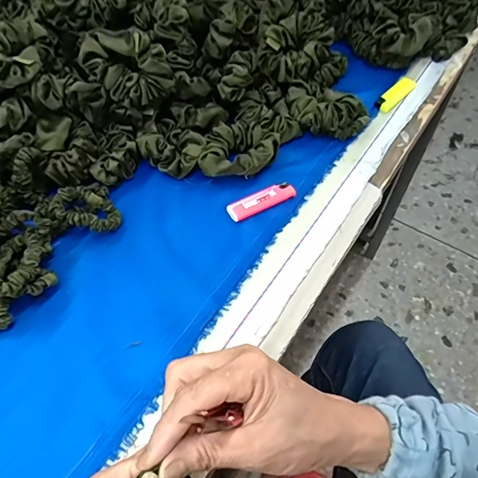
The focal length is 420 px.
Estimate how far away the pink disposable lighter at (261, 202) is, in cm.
48.4
